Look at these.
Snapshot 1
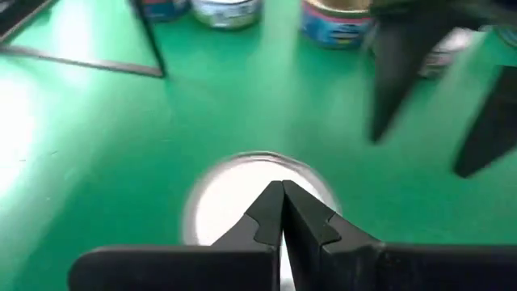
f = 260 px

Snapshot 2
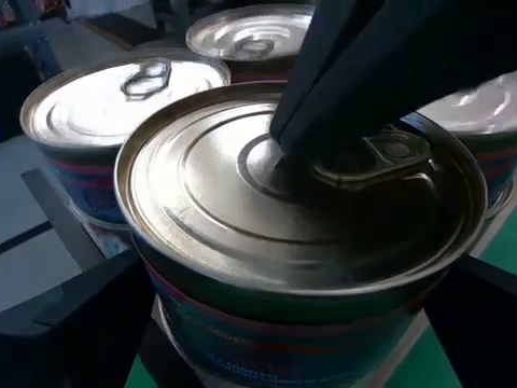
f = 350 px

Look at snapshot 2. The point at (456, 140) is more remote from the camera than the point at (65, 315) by 0.03 m.
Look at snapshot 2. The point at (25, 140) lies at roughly 2.23 m from the camera.
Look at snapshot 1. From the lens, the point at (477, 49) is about 0.28 m away.
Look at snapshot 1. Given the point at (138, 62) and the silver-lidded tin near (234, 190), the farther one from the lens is the point at (138, 62).
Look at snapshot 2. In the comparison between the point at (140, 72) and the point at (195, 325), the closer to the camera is the point at (195, 325).
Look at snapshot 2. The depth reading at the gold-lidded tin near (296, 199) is 0.08 m.
